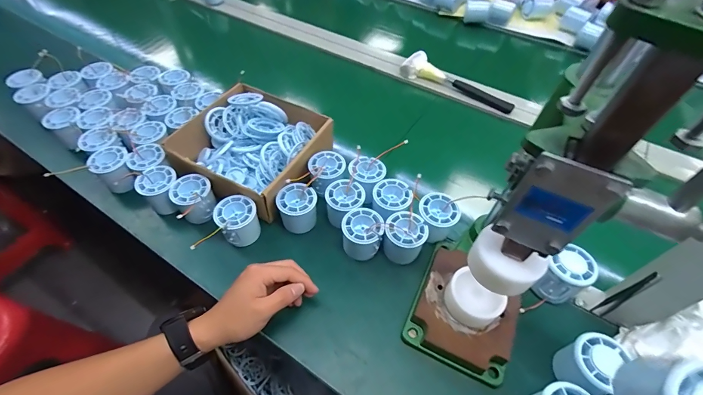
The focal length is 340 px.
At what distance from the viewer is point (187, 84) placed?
0.62 meters

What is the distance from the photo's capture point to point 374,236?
17.19 inches

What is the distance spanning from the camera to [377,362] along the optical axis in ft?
1.31

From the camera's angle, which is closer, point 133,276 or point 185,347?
point 185,347

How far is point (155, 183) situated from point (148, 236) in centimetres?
7.9

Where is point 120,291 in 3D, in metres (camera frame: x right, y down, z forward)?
(-0.853, 0.345, 1.217)

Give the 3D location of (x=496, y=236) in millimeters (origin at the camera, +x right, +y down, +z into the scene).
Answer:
(133, 36, 314)

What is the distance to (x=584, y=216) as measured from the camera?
0.23m

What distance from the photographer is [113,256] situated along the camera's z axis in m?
1.22

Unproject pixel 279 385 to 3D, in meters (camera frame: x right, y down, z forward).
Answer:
(-0.157, 0.406, 0.720)

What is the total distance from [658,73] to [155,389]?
0.48m

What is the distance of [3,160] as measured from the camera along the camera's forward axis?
36.61 inches

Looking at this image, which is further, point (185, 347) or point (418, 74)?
point (418, 74)

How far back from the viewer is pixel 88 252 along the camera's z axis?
1.20 metres

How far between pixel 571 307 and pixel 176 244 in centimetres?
53.7

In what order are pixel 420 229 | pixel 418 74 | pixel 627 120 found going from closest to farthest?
pixel 627 120 → pixel 420 229 → pixel 418 74

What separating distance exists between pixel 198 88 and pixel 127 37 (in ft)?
5.28

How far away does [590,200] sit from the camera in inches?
8.85

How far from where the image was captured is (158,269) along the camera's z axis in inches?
50.08

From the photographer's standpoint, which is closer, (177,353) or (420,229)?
(177,353)

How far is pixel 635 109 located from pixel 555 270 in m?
0.29

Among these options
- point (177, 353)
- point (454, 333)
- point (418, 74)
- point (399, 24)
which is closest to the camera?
point (177, 353)

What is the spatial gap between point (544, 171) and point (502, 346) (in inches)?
9.65
